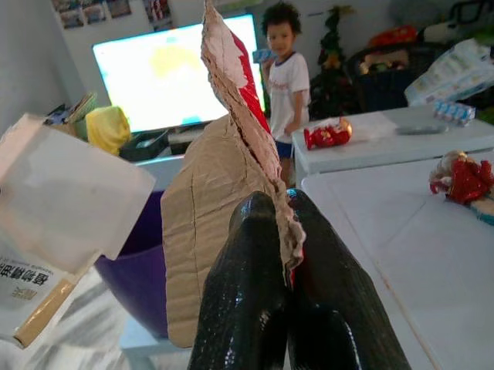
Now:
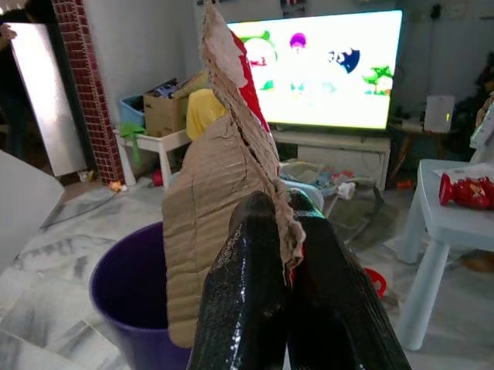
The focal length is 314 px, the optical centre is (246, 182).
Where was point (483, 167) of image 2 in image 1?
[328, 120]
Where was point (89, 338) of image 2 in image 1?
[56, 352]
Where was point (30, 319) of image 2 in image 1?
out of view
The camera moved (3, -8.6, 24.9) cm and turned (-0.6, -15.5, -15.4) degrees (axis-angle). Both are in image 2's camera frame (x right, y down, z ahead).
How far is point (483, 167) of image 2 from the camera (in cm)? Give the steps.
Match in image 1: (328, 120)
Lens distortion: small
Corrected for the turn = (328, 120) rotated by (0.6, 15.5, 15.4) degrees = (444, 148)
Disparity in x = 444 − 483 = -39 px
Pixels from centre = 444 − 246 = 198 px
Depth = (focal length × move right − pixels from centre × move ahead) / disparity = (314 × 3 − 198 × 24.9) / (-39) = (942 − 4930.2) / (-39) = -3988.2 / (-39) = 102.3 cm
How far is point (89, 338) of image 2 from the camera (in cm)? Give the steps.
Match in image 1: (56, 352)
Lens distortion: small
Corrected for the turn = (56, 352) rotated by (0.6, 15.5, 15.4) degrees = (126, 288)
Disparity in y = 288 − 338 = -50 px
Pixels from centre = 288 − 182 = 106 px
Depth = (focal length × move down − pixels from centre × move ahead) / disparity = (314 × (-8.6) − 106 × 24.9) / (-50) = (-2700.4 − 2639.4) / (-50) = -5339.8 / (-50) = 106.8 cm
